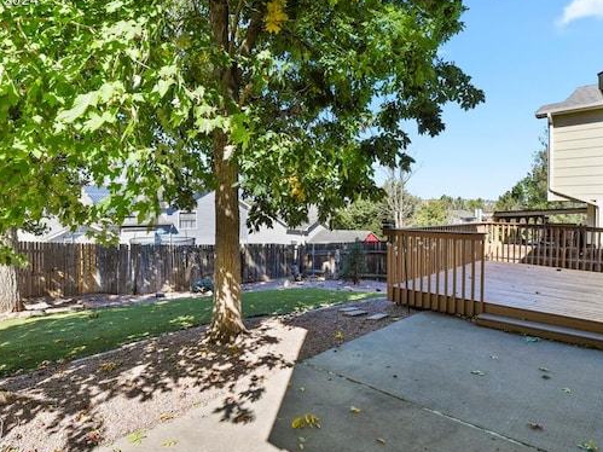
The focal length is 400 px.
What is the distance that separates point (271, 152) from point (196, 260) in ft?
32.6

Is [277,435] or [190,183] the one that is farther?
[190,183]

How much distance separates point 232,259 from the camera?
15.1 feet

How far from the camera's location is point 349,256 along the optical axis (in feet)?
46.0

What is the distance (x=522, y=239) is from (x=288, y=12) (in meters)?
9.40

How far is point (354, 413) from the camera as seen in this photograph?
3186 millimetres

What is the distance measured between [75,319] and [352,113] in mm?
6197

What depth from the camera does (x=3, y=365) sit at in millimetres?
4348

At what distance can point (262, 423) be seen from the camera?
118 inches

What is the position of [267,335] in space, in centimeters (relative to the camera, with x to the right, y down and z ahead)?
(-42, 133, 488)

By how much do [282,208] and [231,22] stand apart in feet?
7.64

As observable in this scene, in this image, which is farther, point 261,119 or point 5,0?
point 261,119

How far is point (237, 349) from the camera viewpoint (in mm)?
4313

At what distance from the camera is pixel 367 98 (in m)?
4.64

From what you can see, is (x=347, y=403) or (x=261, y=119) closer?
(x=347, y=403)

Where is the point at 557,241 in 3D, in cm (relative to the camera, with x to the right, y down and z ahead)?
(586, 34, 958)

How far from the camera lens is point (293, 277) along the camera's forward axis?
50.1 feet

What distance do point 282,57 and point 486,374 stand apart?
407cm

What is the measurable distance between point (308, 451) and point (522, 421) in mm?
1664

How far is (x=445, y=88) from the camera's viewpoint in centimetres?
543

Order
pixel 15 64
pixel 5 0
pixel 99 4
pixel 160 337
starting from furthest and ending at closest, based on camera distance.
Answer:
1. pixel 160 337
2. pixel 99 4
3. pixel 5 0
4. pixel 15 64

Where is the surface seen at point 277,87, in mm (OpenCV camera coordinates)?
(-317, -1765, 5054)

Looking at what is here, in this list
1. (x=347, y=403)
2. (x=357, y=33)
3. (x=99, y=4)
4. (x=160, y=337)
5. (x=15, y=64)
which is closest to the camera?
(x=15, y=64)
